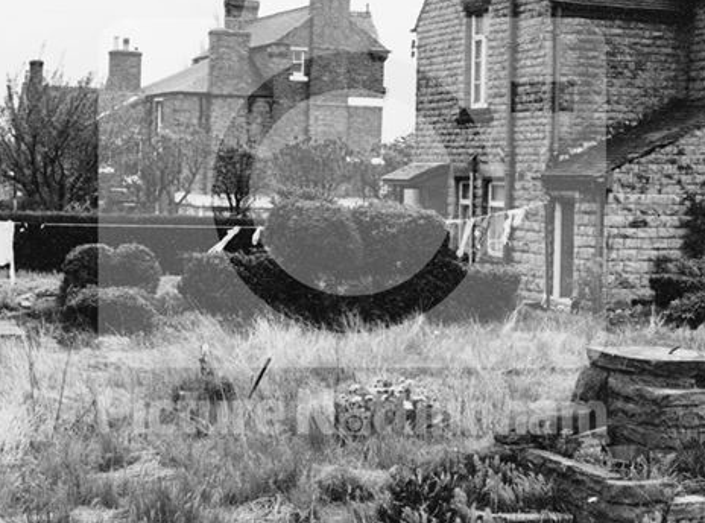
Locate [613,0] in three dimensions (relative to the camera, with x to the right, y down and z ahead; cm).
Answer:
(450, -450, 2143)

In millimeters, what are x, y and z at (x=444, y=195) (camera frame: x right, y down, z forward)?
(1805, -1301, 24528)

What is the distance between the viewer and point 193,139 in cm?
3858

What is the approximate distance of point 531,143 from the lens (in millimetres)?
22128

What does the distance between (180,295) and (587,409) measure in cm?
959

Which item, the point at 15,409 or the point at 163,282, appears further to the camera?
the point at 163,282

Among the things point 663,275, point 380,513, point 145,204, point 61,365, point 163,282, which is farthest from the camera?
point 145,204

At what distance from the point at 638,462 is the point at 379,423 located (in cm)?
261

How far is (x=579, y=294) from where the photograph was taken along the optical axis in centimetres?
2028

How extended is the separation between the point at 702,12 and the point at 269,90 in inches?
858

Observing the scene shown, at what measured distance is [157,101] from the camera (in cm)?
4338

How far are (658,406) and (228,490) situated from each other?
2769mm

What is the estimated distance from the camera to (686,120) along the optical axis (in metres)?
20.9

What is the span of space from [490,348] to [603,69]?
9.66m

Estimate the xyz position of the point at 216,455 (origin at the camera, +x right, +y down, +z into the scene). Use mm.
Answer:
(-944, 1341, 8762)

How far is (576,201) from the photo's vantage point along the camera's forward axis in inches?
817

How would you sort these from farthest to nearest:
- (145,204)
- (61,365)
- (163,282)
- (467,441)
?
(145,204) > (163,282) > (61,365) > (467,441)

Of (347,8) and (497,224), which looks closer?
(497,224)

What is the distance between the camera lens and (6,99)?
107ft

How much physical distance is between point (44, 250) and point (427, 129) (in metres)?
8.16

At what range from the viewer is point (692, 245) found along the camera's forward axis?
2021 cm

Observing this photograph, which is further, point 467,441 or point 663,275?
point 663,275

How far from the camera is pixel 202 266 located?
16.9 metres
